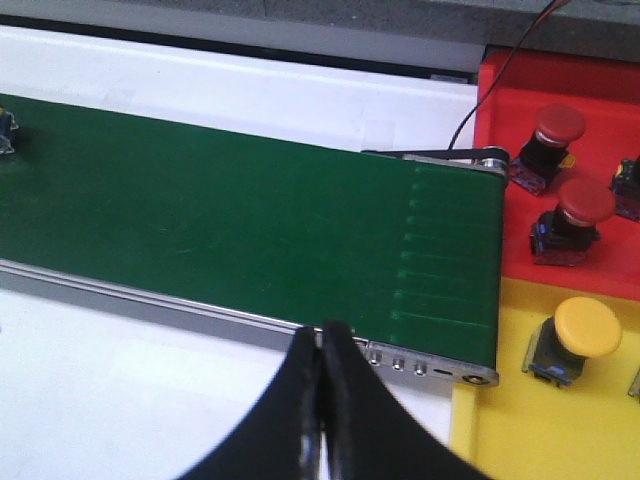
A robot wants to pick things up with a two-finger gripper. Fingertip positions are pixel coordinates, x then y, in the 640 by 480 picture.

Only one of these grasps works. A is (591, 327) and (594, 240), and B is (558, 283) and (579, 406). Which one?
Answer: B

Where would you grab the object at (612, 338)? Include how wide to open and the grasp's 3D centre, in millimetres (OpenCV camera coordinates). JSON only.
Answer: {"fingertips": [[533, 306], [608, 378]], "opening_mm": 60, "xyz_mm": [164, 73, 322]}

